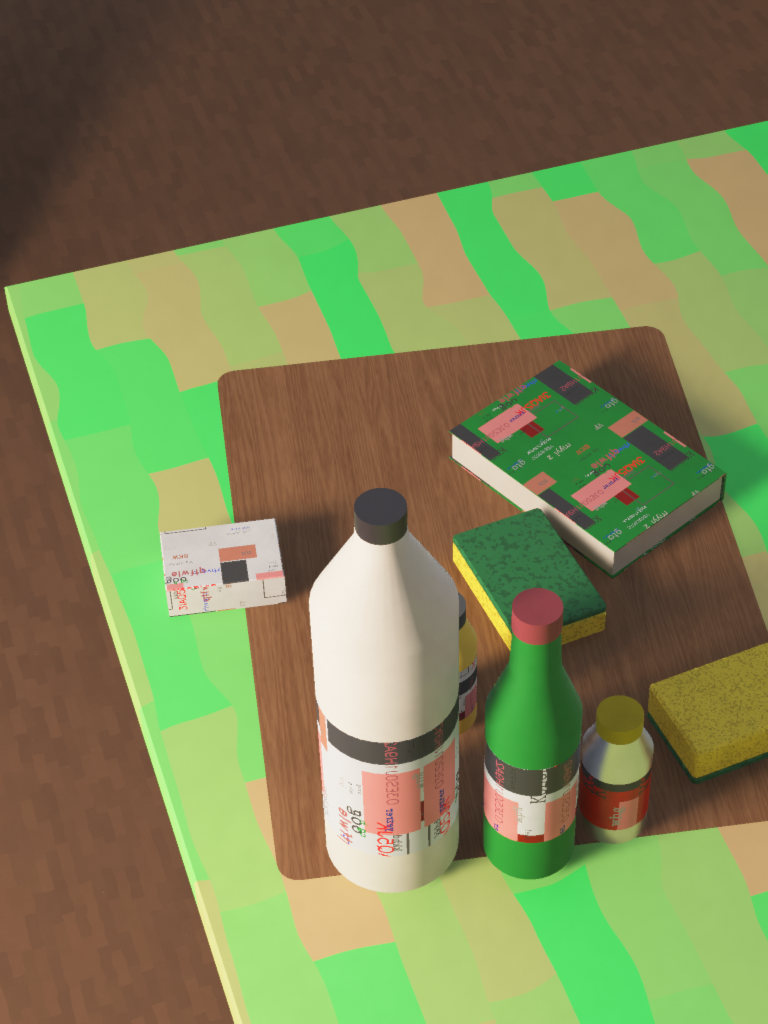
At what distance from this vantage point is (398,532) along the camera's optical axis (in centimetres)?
122.5

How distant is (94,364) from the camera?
178.9 centimetres

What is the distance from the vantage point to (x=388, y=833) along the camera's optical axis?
1.370m

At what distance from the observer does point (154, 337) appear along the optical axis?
1.811m

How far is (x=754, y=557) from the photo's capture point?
161.9 centimetres

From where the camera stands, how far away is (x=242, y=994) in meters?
1.365

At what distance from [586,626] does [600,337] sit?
331 millimetres

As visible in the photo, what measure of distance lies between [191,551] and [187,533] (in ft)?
0.062

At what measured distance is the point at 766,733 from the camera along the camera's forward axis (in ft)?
4.802

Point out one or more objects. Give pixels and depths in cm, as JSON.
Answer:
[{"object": "sponge", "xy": [523, 565], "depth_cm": 158.2}, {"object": "bottle", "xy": [615, 772], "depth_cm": 138.6}]

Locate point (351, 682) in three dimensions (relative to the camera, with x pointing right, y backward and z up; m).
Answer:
(-0.019, -1.274, -0.100)

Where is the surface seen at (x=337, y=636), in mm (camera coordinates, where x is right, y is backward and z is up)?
(-27, -1257, -72)

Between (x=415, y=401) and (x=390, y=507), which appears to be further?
(x=415, y=401)

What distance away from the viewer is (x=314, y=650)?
1293 mm

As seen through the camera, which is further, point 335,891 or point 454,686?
point 335,891

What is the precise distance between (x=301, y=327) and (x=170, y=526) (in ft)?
0.812

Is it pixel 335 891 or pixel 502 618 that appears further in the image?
pixel 502 618

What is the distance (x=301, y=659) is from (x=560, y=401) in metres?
0.309
